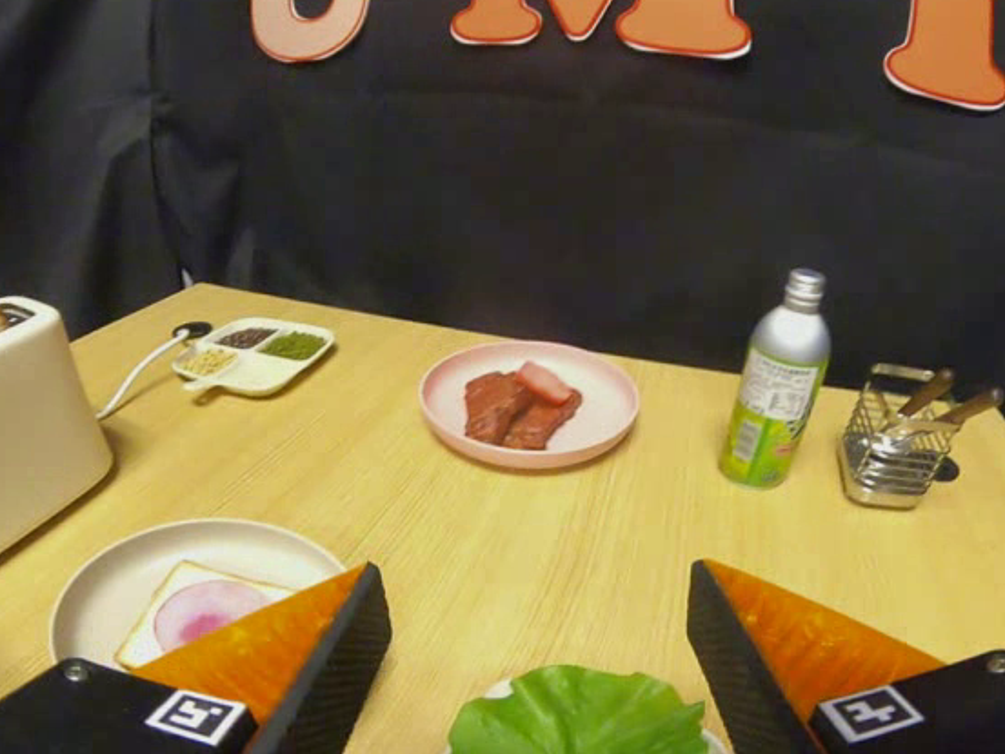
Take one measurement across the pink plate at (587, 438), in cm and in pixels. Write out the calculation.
Physical size ≈ 18.9 cm
Edges: (422, 406), (638, 406)
Apparent size = 638 − 422 = 216 px
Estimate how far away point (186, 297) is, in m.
0.78
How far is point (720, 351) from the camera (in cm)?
72.0
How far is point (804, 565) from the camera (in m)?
0.34
